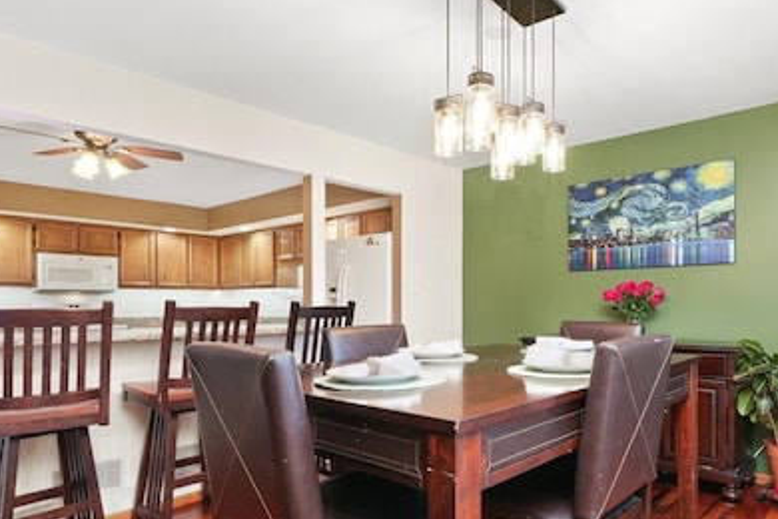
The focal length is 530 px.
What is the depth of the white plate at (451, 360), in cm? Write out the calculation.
Edge pixels: (418, 359), (478, 358)
Real size ≈ 22.5 cm
Apparent size = √((478 − 418)² + (359 − 358)²) = 60 px
Depth = focal length × real size ÷ apparent size = 530 × 22.5 ÷ 60 = 198.8 cm
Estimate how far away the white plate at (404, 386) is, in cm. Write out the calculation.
Edge pixels: (314, 386), (445, 381)
Real size ≈ 34.5 cm
Apparent size = √((445 − 314)² + (386 − 381)²) = 131 px
Depth = focal length × real size ÷ apparent size = 530 × 34.5 ÷ 131 = 139.6 cm
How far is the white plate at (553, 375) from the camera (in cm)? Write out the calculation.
Edge pixels: (507, 370), (589, 379)
Real size ≈ 25.0 cm
Apparent size = √((589 − 507)² + (379 − 370)²) = 82 px
Depth = focal length × real size ÷ apparent size = 530 × 25.0 ÷ 82 = 161.6 cm
